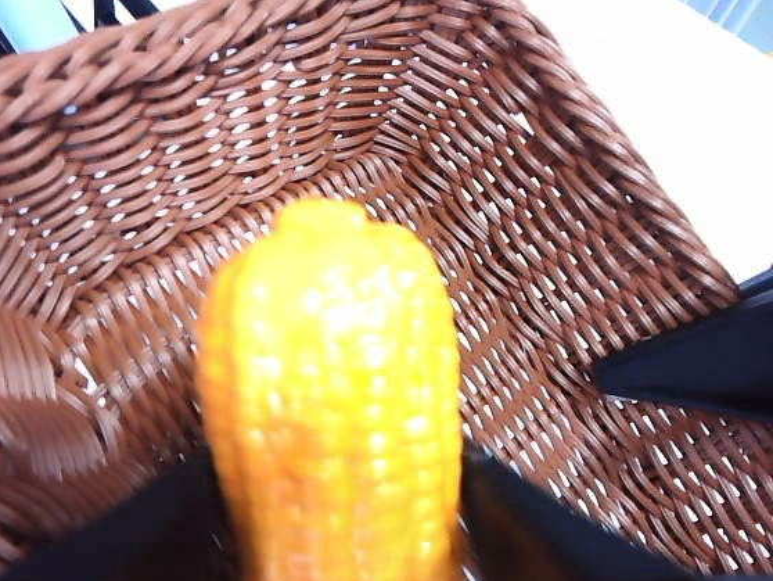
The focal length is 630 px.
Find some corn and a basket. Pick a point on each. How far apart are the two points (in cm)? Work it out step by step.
Corn: at (327, 362), depth ≈ 10.0 cm
Basket: at (75, 185), depth ≈ 20.1 cm
Gap across the image ≈ 9.7 cm
Depth gap = 20.1 - 10.0 = 10.1 cm
Straight-line distance = √(gap across the image² + depth gap²) = √(9.7² + 10.1²) = 14.0 cm
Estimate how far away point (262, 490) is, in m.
0.107
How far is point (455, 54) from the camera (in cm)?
23.2
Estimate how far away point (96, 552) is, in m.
0.086
